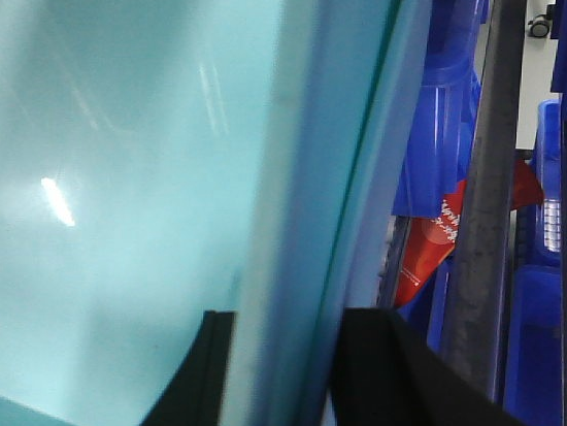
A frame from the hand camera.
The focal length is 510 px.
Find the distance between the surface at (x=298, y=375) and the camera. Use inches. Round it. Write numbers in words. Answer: Three inches
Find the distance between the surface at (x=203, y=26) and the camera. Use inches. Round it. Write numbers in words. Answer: Nine inches
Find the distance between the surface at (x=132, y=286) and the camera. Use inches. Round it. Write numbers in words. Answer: Nine inches
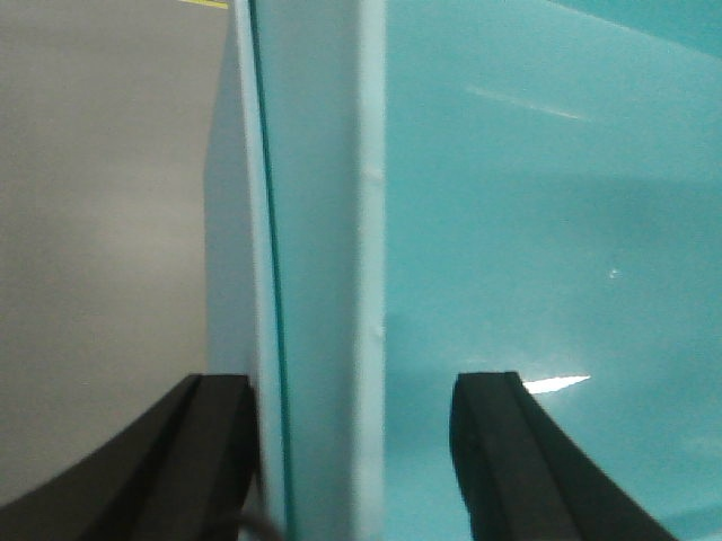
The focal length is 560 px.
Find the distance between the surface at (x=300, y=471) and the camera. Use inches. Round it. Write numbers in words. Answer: Four inches
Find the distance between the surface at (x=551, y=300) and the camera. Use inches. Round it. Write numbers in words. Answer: Nine inches
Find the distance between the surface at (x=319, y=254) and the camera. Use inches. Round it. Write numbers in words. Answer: Four inches
